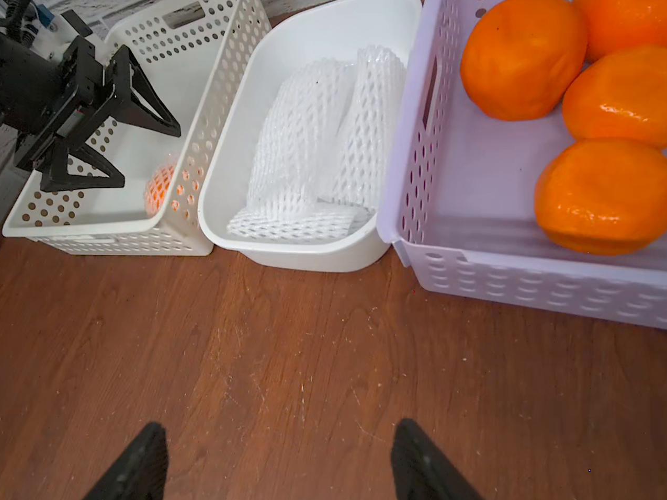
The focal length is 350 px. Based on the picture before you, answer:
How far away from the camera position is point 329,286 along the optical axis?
28.3cm

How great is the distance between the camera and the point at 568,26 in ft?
0.782

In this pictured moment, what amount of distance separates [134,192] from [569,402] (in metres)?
0.453

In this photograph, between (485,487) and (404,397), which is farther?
(404,397)

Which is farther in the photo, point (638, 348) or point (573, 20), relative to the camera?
point (573, 20)

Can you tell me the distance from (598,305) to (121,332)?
1.240ft

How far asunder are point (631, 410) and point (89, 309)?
0.454 meters

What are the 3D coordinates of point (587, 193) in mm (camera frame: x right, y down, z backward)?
(133, -29, -212)

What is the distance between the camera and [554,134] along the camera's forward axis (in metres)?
0.276

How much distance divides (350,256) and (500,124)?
15.8cm

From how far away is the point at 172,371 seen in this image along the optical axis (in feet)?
0.976

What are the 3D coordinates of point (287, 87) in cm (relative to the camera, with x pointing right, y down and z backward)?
(-4.8, -15.4, -35.0)

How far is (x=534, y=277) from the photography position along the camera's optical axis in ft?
0.587

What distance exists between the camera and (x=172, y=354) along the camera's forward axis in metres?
0.305

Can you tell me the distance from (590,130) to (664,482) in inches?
6.86

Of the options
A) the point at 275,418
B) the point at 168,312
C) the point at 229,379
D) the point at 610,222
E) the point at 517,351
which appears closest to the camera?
the point at 610,222

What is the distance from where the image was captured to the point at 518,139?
282mm

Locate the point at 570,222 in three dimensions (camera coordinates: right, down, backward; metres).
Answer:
(0.127, -0.015, -0.215)

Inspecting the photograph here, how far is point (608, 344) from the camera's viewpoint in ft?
0.718

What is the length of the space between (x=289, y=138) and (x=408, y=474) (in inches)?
11.10

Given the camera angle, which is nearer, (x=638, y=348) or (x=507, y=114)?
(x=638, y=348)

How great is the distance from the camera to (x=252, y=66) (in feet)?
1.111

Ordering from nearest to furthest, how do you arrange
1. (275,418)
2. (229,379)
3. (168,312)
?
1. (275,418)
2. (229,379)
3. (168,312)
